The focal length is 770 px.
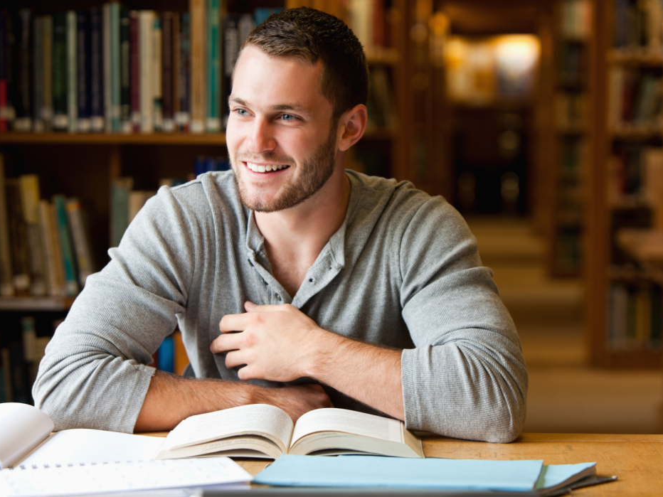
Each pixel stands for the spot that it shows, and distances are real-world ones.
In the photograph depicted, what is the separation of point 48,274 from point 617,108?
3111mm

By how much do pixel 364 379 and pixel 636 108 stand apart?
3.44 metres

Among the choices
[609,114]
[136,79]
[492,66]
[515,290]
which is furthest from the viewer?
[492,66]

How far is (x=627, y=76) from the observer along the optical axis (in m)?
4.07

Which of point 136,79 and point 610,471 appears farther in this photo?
point 136,79

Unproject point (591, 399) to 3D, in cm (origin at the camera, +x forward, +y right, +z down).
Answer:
(341, 115, 67)

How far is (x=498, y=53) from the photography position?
1118cm

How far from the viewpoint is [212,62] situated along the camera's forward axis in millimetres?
2083

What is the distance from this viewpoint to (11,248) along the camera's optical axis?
2166mm

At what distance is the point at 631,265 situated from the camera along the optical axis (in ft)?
13.5

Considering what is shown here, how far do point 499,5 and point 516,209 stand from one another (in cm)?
352

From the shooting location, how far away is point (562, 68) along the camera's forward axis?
20.1ft

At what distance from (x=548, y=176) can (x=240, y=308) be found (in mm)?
5773

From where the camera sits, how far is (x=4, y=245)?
2.15 meters

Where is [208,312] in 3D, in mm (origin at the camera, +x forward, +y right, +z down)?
(1420, -228, 118)

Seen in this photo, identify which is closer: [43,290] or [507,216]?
[43,290]

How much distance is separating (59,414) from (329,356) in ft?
1.39

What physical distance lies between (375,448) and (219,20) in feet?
4.64

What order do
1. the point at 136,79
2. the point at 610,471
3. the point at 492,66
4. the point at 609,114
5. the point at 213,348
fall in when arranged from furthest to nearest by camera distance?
the point at 492,66 → the point at 609,114 → the point at 136,79 → the point at 213,348 → the point at 610,471

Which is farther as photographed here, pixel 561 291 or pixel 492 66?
pixel 492 66

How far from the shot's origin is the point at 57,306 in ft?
7.07

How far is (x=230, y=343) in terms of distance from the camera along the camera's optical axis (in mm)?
1336

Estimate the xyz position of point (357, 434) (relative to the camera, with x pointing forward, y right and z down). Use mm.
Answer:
(1041, 35, 252)
